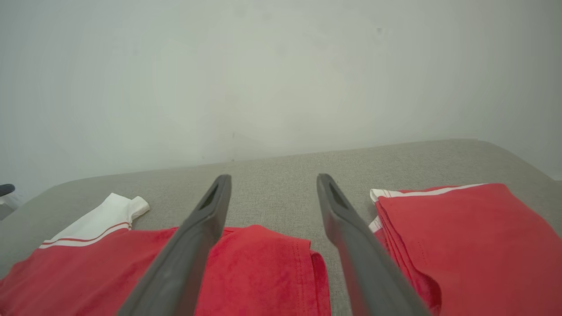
Input: Of the point at 242,207 and the point at 462,238, which sits deeper in the scene? Format: JSON
Output: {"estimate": "point at 242,207"}
Input: Of the point at 332,296 and the point at 378,73, which sits deeper in the scene? Format: JSON
Output: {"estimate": "point at 378,73"}
Input: Of the point at 256,136 and the point at 236,263, which sits deeper in the scene? Format: JSON
Output: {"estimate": "point at 256,136"}
Input: What depth would a depth sensor at the camera report for the point at 364,154, in cm? Roughly is fine. Format: JSON
Output: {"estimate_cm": 41}
Input: Any idea how far the point at 236,263 is from the point at 256,136, in cm? Roughly is fine. Format: JSON
Output: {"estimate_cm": 40}
